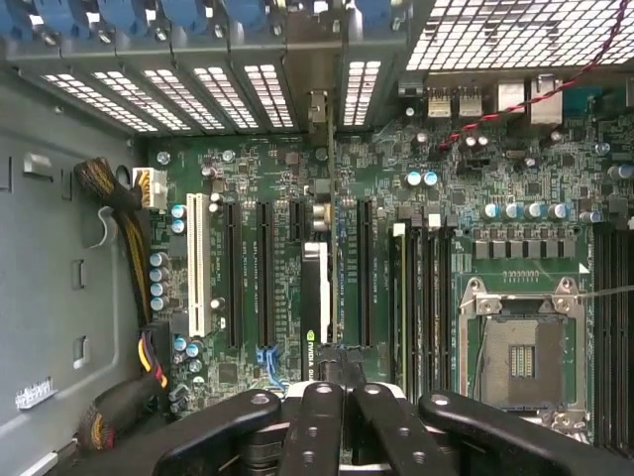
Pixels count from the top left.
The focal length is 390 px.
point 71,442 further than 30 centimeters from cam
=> no
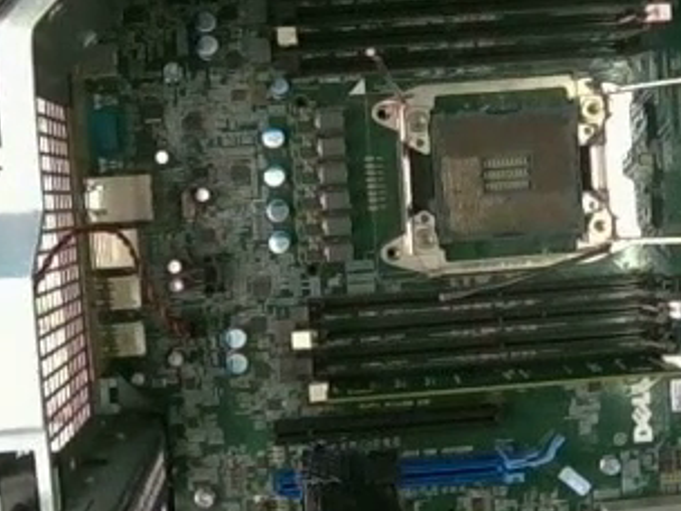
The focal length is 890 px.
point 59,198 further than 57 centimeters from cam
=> no
